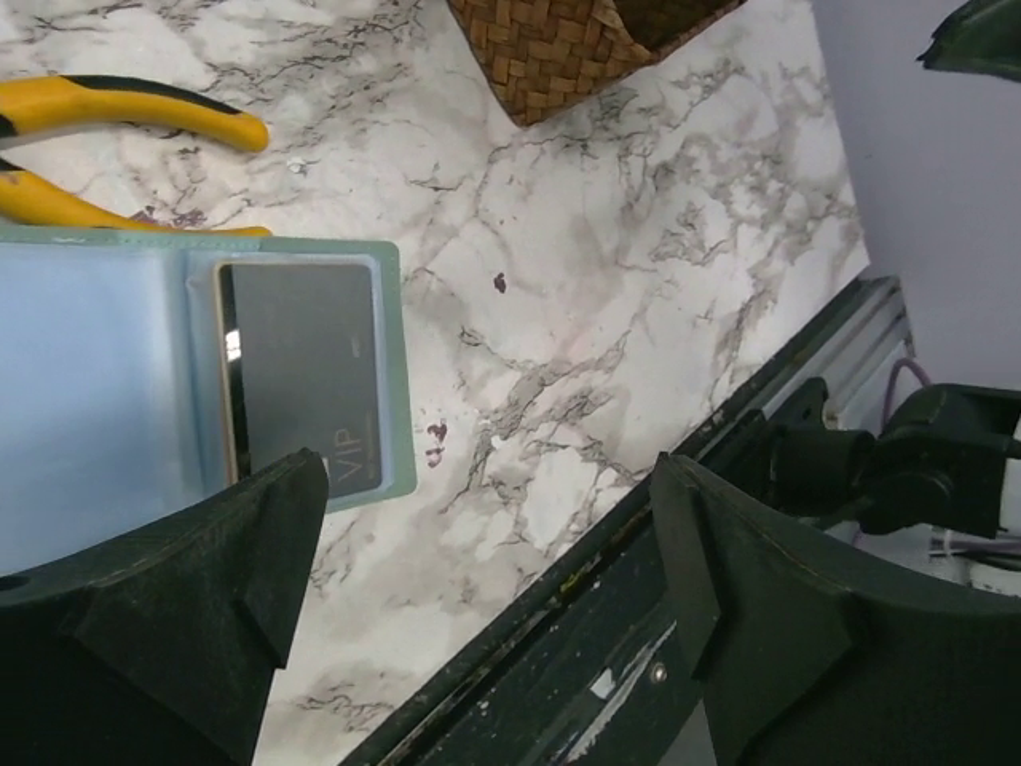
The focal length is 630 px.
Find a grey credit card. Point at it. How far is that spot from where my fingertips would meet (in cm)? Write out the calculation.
Where the fingertips would meet: pixel (487, 470), depth: about 14.9 cm
Grey credit card: pixel (299, 319), depth: about 21.7 cm
Ahead = object depth - fingertip depth = 21.7 - 14.9 = 6.8 cm
Right of the fingertips: about -6.9 cm
Down from the fingertips: about -4.3 cm
Total distance = sqrt(ahead^2 + right^2 + down^2) = sqrt(6.8^2 + (-6.9)^2 + (-4.3)^2) = 10.6 cm
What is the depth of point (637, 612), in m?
0.36
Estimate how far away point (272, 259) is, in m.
0.21
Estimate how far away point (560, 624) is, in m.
0.32
